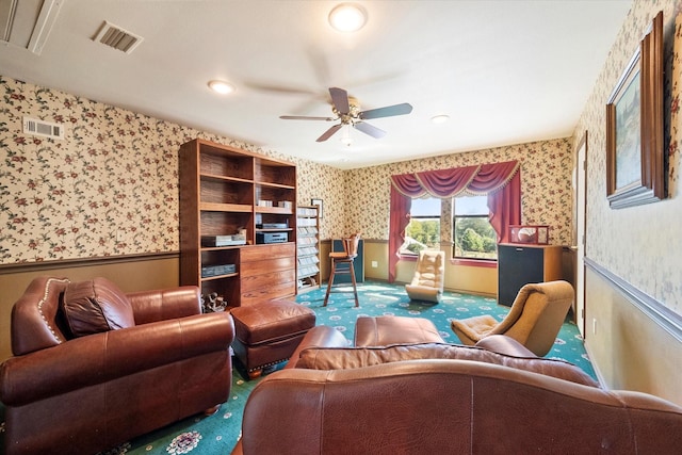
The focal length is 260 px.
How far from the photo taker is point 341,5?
1446 mm

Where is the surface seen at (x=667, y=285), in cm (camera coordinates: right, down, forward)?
(131, 23, 105)

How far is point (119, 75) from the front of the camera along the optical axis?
212 cm

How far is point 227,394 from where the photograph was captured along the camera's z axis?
170 cm

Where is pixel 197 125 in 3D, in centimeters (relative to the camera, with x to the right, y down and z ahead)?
(-176, -126, 323)

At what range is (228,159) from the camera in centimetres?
365

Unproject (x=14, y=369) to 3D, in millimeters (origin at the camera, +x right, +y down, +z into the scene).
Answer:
(-1394, 605, 1122)

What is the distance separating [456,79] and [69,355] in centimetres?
303

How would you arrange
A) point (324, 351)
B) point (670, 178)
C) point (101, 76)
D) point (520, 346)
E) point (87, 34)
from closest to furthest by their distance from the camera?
point (324, 351) < point (670, 178) < point (520, 346) < point (87, 34) < point (101, 76)

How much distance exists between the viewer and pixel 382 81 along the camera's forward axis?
7.29 ft

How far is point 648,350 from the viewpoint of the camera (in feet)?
4.03

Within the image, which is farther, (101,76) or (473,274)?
(473,274)

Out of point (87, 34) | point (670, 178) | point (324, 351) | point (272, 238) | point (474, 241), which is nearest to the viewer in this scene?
point (324, 351)

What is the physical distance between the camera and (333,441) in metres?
0.60

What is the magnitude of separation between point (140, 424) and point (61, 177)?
236cm

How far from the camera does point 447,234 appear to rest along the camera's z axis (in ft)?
15.3

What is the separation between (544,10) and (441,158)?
3.24 m

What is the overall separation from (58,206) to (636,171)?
13.8 feet

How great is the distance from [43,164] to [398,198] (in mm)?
4656

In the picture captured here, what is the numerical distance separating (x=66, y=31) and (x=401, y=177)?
444cm

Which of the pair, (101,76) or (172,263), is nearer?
(101,76)

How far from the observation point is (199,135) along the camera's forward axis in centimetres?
343

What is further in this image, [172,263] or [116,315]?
[172,263]
